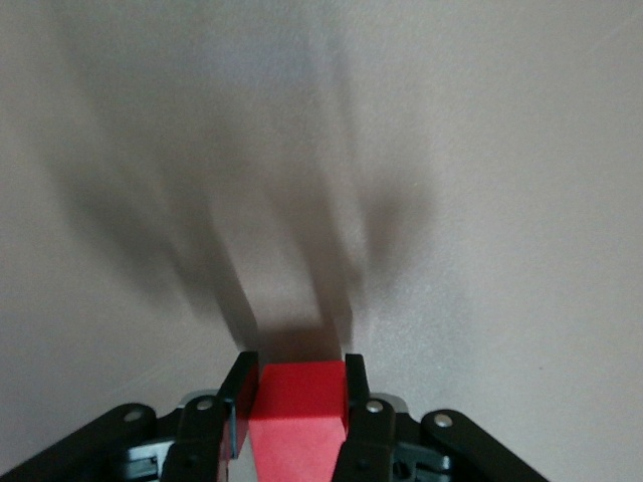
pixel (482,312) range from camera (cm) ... 16.6
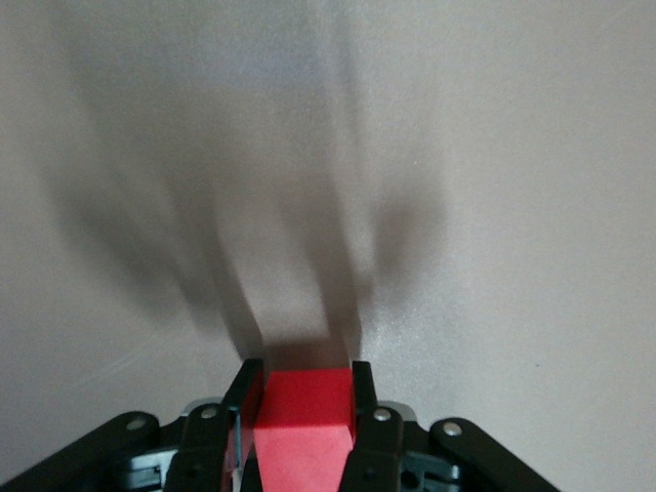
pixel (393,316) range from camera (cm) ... 16.3
